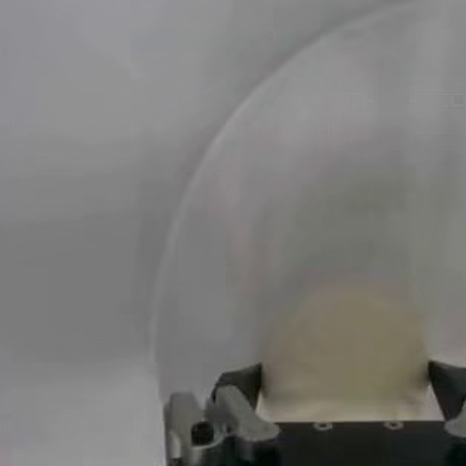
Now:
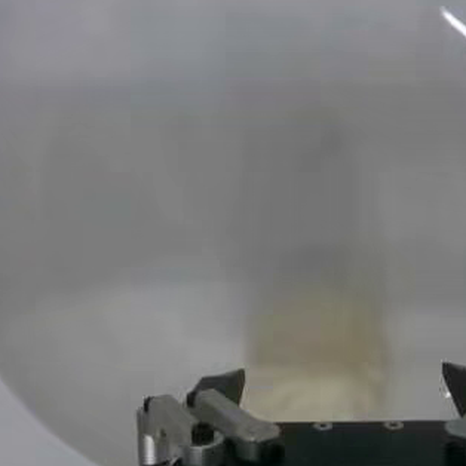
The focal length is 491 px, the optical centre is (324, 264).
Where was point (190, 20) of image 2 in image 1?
[394, 147]
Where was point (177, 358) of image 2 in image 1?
out of view
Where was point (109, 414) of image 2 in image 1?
out of view
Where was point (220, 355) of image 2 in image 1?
out of view
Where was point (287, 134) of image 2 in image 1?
out of view
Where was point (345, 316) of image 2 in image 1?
out of view
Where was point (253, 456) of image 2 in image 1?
on the gripper
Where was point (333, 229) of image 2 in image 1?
out of view
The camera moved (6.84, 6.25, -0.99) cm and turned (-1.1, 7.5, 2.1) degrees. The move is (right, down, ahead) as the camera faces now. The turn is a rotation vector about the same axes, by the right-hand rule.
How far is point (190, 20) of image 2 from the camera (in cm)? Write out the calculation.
Match in image 1: (394, 147)
Lens distortion: small
Corrected for the turn = (394, 147) rotated by (1.1, -7.5, -2.1) degrees = (325, 137)
Shift in x = 325 − 190 = 135 px
Pixels from centre = 325 − 324 = 1 px
Depth = (focal length × move right − pixels from centre × move ahead) / shift = (491 × 6.84 − 1 × (-0.99)) / 135 = (3358.44 − (-0.99)) / 135 = 3359.43 / 135 = 24.9 cm
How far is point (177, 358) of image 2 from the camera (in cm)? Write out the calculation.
Match in image 1: out of view, so can't triangulate
Depth by eye ≈ 26.0 cm
